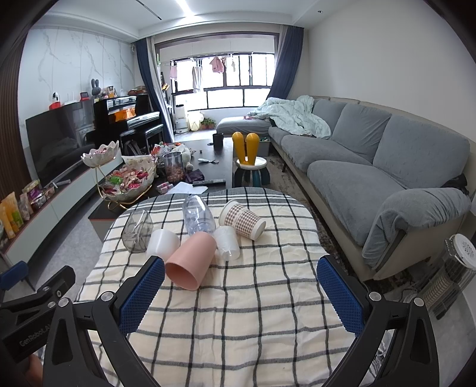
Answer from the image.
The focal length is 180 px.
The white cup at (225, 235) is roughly 4 cm across.
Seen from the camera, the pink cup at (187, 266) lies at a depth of 28 cm.
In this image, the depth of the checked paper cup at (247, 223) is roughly 39 cm.
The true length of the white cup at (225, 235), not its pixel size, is 7 cm.
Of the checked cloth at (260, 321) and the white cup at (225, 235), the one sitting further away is the white cup.
